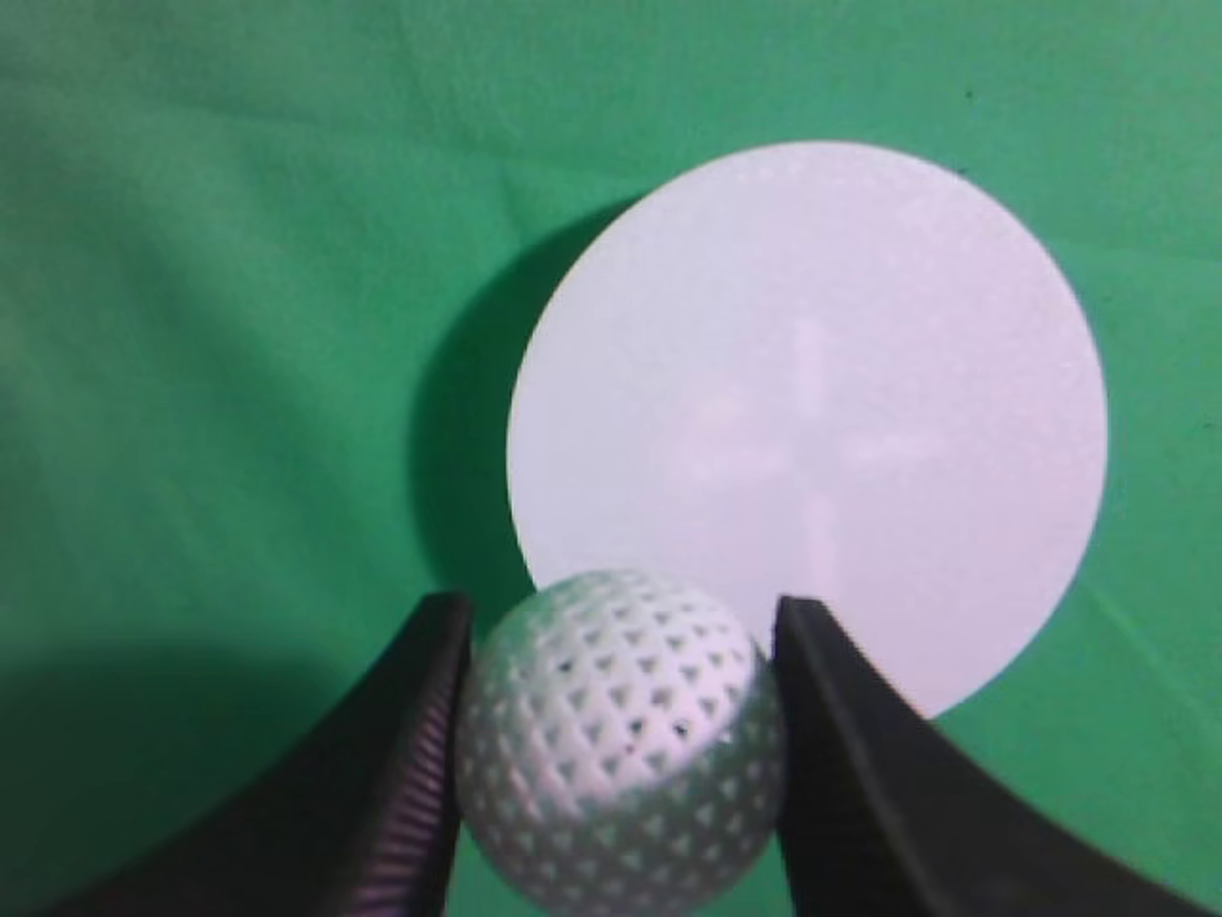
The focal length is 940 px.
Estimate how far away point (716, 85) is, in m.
0.189
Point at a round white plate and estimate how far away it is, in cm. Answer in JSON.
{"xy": [812, 413], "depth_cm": 18.4}
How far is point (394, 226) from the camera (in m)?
0.194
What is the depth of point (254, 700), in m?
0.200
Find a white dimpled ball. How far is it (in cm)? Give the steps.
Pixel: (623, 740)
Edges: (459, 743), (781, 743)
Span in pixels = 781 − 459 = 322 px
Real span ≈ 3.4 cm
Distance from the camera = focal length × real span ÷ span in pixels = 940 × 3.4 ÷ 322 = 9.9 cm
